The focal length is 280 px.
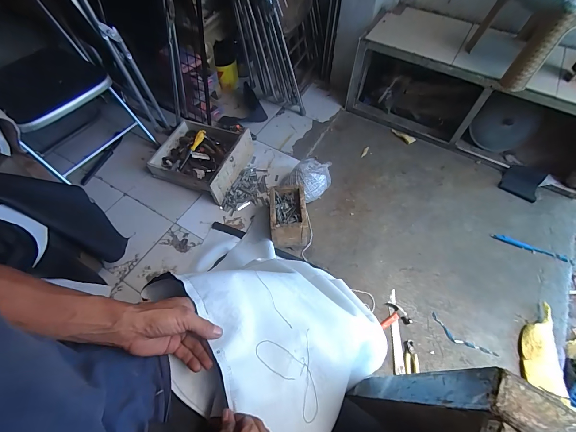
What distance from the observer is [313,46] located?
5.376ft

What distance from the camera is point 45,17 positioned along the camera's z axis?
106.4cm

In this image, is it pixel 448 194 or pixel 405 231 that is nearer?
pixel 405 231

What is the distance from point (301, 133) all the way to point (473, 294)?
3.449ft

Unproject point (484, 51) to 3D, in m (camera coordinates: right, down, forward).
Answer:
(0.805, -0.674, 1.169)

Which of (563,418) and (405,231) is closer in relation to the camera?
(563,418)

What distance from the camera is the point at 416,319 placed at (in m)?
1.033

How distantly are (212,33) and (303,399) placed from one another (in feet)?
4.828

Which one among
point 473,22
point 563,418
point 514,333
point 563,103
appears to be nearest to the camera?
point 563,418

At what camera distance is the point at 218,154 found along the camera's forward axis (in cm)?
131.6

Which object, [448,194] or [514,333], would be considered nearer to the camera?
[514,333]

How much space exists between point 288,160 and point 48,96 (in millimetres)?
1044

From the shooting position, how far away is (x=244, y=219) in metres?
1.231

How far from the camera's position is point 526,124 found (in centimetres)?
123.3

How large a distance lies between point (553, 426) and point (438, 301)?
847 millimetres

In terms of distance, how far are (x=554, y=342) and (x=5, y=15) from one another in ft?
7.373

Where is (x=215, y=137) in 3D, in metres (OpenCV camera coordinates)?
(-0.342, -0.367, 1.338)

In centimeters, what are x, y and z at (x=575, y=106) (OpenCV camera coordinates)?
(111.4, -42.6, 110.5)

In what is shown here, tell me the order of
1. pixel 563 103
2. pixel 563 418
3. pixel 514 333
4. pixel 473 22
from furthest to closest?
pixel 473 22
pixel 563 103
pixel 514 333
pixel 563 418

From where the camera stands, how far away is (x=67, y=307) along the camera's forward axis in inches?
13.78

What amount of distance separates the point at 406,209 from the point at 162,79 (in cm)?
133.8

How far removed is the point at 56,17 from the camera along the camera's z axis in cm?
107.0

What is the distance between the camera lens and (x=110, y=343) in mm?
368
